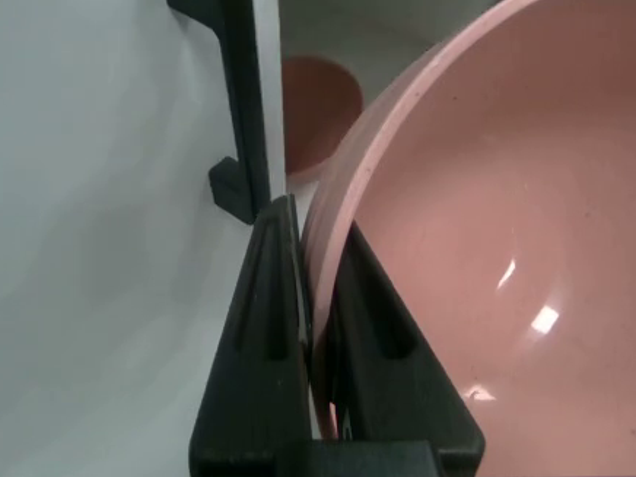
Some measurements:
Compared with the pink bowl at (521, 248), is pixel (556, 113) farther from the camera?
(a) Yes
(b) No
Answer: (b)
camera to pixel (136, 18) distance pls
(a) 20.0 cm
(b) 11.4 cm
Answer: (b)
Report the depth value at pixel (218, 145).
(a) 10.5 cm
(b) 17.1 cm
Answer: (b)
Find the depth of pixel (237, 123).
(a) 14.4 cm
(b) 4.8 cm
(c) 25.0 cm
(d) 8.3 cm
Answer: (a)
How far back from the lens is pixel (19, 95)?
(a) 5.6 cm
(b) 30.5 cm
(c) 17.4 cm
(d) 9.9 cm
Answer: (d)
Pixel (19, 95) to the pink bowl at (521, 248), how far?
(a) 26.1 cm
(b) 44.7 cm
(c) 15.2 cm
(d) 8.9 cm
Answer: (c)
